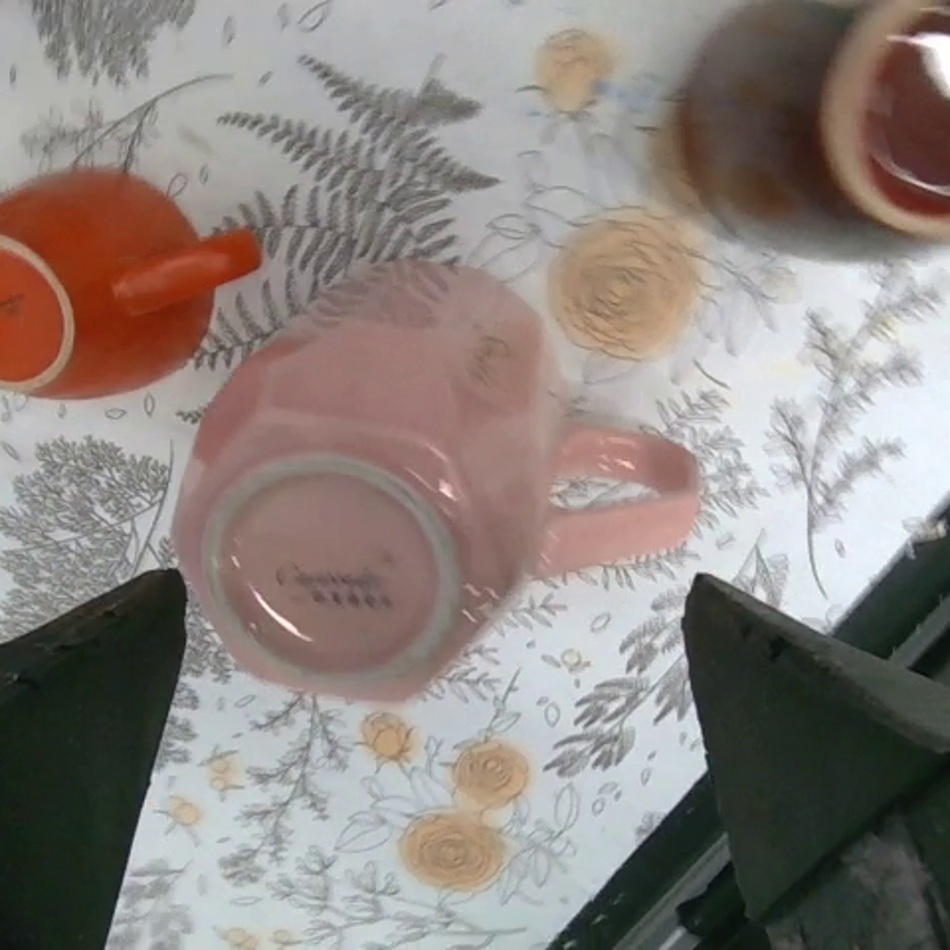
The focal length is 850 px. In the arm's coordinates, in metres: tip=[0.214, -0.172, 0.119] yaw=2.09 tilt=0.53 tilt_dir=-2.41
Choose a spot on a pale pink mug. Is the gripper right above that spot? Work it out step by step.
Pale pink mug: at (371, 523)
Going straight down, the gripper lands at: (431, 583)
Offset right in the picture ≈ -0.011 m
Offset up in the picture ≈ 0.012 m
Picture right, in the arm's axes = (cos(yaw), sin(yaw)) = (cos(2.09), sin(2.09)) = (-0.496, 0.868)
Picture up, in the arm's axes = (-sin(yaw), cos(yaw)) = (-0.868, -0.496)
Move = offset right × picture right + offset up × picture up = -0.011 × (-0.496, 0.868) + 0.012 × (-0.868, -0.496) = (-0.005, -0.015) m
New position = tip + move = (0.214, -0.172) + (-0.005, -0.015) = (0.209, -0.187) m
Distance to move = √((-0.005)² + (-0.015)²) = 0.016 m
Lined up (within 0.02 m)? 0.016 < 0.02, so yes
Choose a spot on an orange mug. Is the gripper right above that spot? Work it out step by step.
Orange mug: at (78, 276)
Going straight down, the gripper lands at: (431, 583)
Offset right in the picture ≈ -0.093 m
Offset up in the picture ≈ 0.045 m
Picture right, in the arm's axes = (cos(yaw), sin(yaw)) = (cos(2.09), sin(2.09)) = (-0.496, 0.868)
Picture up, in the arm's axes = (-sin(yaw), cos(yaw)) = (-0.868, -0.496)
Move = offset right × picture right + offset up × picture up = -0.093 × (-0.496, 0.868) + 0.045 × (-0.868, -0.496) = (0.007, -0.103) m
New position = tip + move = (0.214, -0.172) + (0.007, -0.103) = (0.221, -0.275) m
Distance to move = √(0.007² + (-0.103)²) = 0.103 m
Lined up (within 0.02 m)? 0.103 ≥ 0.02, so no
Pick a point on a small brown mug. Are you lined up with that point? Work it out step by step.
Small brown mug: at (883, 127)
Going straight down, the gripper lands at: (431, 583)
Offset right in the picture ≈ 0.070 m
Offset up in the picture ≈ 0.076 m
Picture right, in the arm's axes = (cos(yaw), sin(yaw)) = (cos(2.09), sin(2.09)) = (-0.496, 0.868)
Picture up, in the arm's axes = (-sin(yaw), cos(yaw)) = (-0.868, -0.496)
Move = offset right × picture right + offset up × picture up = 0.070 × (-0.496, 0.868) + 0.076 × (-0.868, -0.496) = (-0.101, 0.023) m
New position = tip + move = (0.214, -0.172) + (-0.101, 0.023) = (0.113, -0.149) m
Distance to move = √((-0.101)² + 0.023²) = 0.104 m
Lined up (within 0.02 m)? 0.104 ≥ 0.02, so no
